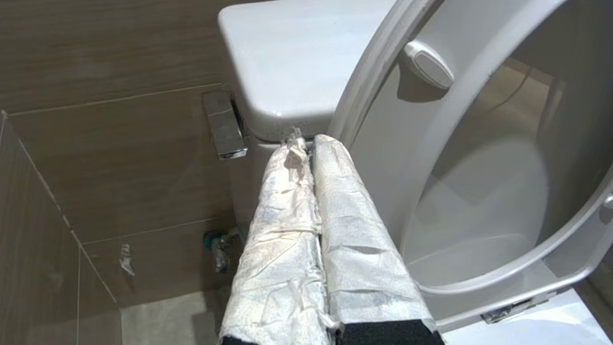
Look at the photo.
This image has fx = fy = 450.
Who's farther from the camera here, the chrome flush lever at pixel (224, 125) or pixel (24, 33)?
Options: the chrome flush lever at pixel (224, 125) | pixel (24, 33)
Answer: pixel (24, 33)
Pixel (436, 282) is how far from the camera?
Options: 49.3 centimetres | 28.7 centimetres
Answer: 49.3 centimetres
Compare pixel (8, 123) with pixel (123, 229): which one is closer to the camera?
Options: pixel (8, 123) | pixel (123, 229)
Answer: pixel (8, 123)
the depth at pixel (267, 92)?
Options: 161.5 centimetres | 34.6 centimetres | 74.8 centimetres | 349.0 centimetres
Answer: 34.6 centimetres
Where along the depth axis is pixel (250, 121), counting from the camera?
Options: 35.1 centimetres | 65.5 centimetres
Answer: 35.1 centimetres
